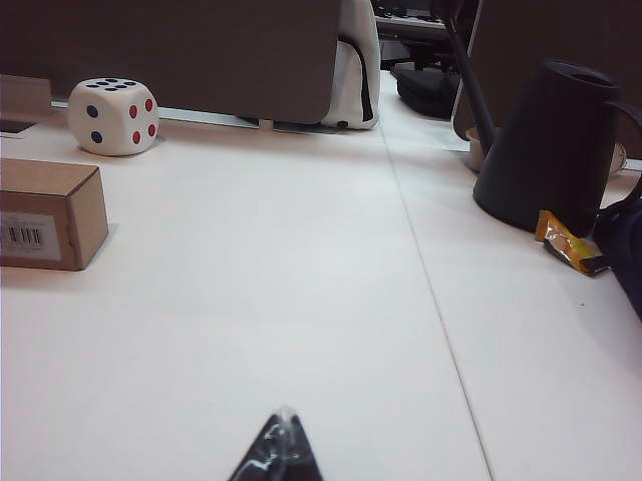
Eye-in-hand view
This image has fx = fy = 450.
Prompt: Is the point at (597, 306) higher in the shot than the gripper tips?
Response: yes

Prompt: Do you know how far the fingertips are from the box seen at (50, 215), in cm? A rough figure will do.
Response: 33cm

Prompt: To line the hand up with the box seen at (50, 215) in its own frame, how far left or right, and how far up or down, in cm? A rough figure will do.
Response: 21cm to the left / 9cm down

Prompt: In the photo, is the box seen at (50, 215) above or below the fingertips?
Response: above

